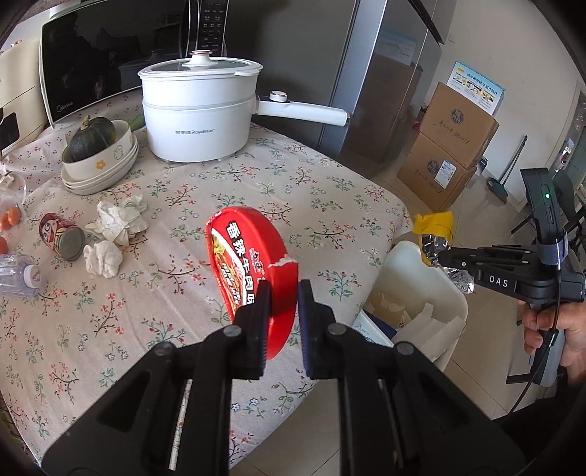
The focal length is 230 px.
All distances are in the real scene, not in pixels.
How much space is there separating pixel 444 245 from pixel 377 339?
0.595ft

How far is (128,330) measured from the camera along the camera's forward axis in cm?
18.6

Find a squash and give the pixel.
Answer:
(91, 138)

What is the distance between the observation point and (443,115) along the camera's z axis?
29.79 inches

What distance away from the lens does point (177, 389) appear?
0.185 ft

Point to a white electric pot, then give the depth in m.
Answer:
(200,110), 0.298 m

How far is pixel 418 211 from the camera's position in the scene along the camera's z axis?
953 millimetres

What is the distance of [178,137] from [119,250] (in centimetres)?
20.6

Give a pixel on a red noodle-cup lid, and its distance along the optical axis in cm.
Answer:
[249, 264], 13.4 cm

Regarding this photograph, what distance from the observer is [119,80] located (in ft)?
1.016

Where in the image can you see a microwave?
(110, 62)

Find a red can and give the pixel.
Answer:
(62,236)

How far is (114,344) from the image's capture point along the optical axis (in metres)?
0.169

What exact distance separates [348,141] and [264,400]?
0.590 m

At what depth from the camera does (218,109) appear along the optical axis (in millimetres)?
311

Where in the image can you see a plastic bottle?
(17, 280)

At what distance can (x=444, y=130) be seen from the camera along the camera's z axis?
788 millimetres

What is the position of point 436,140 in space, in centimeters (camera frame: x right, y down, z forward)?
(74.1, -43.5, 84.2)

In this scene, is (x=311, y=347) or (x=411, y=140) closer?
(x=311, y=347)

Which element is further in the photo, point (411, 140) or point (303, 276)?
point (411, 140)

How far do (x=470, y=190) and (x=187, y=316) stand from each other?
6.680 ft

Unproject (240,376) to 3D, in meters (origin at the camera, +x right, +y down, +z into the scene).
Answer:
(-0.015, 0.050, 0.064)

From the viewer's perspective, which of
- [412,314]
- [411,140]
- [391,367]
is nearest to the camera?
[391,367]
